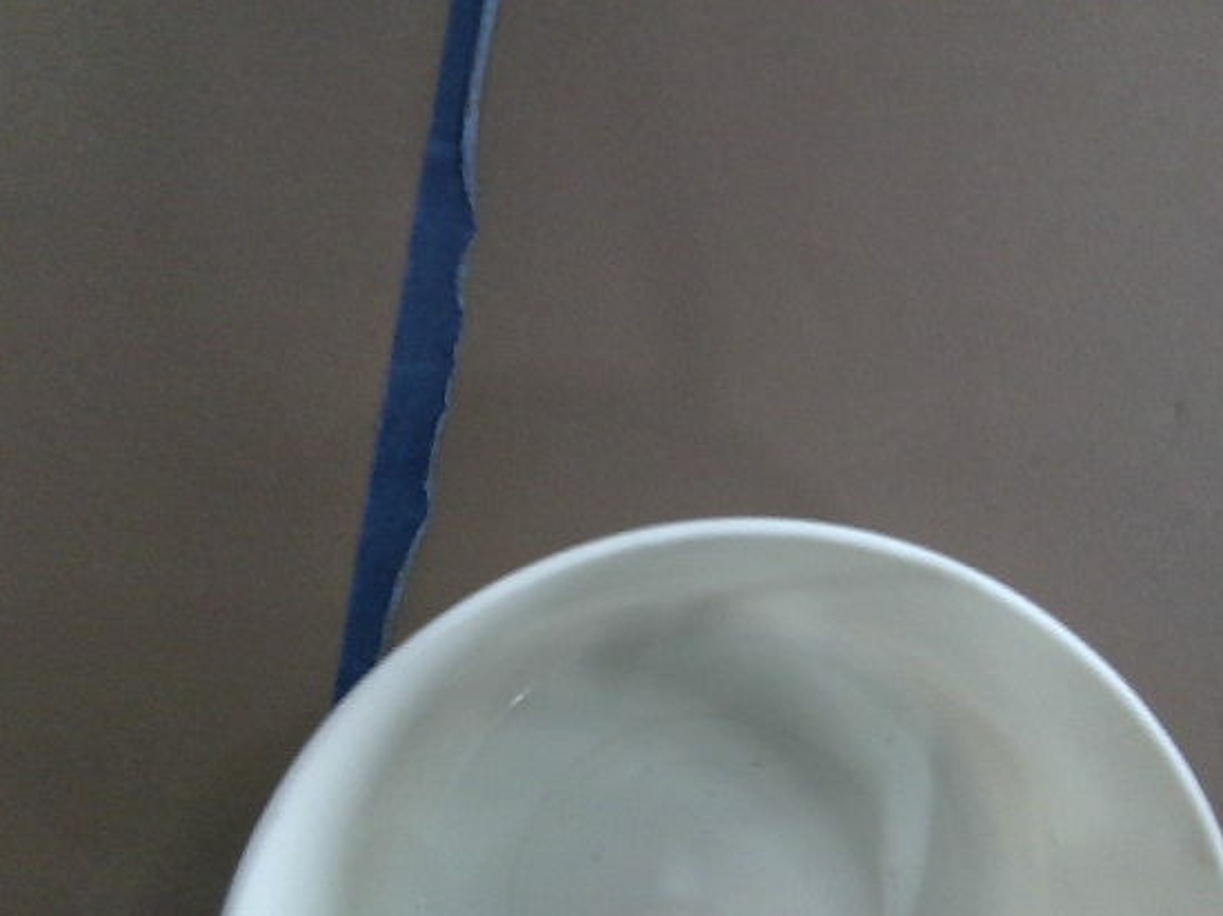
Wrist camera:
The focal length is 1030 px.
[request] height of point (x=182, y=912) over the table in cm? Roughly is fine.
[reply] ~0 centimetres
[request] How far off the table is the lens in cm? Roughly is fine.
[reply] ~16 centimetres
